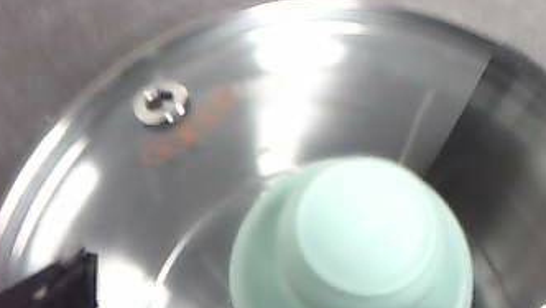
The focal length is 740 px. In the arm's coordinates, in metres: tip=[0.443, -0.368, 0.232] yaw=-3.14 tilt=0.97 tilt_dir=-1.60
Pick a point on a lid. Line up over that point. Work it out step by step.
Lid: pixel (313, 121)
Where the gripper would land: (359, 288)
Gap right in the image ≈ -0.010 m
Gap up in the image ≈ 0.063 m
Image right, in the arm's axes = (cos(yaw), sin(yaw)) = (cos(-3.14), sin(-3.14)) = (-1.000, -0.002)
Image up, in the arm's axes = (-sin(yaw), cos(yaw)) = (0.002, -1.000)
Move = gap right × image right + gap up × image up = -0.010 × (-1.000, -0.002) + 0.063 × (0.002, -1.000) = (0.010, -0.063) m
New position = tip + move = (0.443, -0.368) + (0.010, -0.063) = (0.453, -0.431) m
Length of the move = √(0.010² + (-0.063)²) = 0.064 m
Lined up already (within 0.02 m)? 0.064 ≥ 0.02, so no
